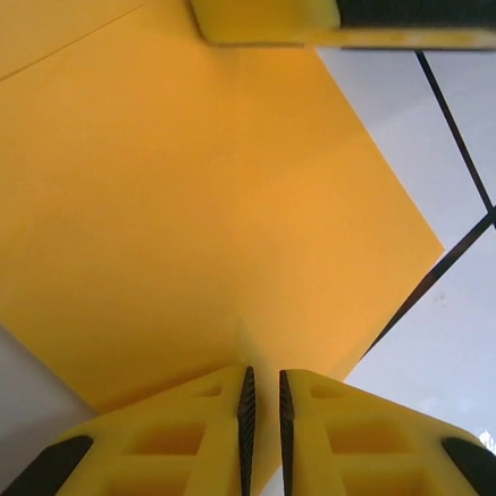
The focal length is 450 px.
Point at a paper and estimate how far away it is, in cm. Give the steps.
Pixel: (169, 209)
Edges: (26, 68), (352, 365)
Size in pixels = sqrt((352 - 26)^2 + (365 - 68)^2) = 441 px
Actual size: about 9.8 cm
Depth = focal length * actual size / size in pixels = 450 * 9.8 / 441 = 10.0 cm
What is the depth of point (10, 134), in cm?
8.0
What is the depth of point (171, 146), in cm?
9.6
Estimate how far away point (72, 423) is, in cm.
8.0
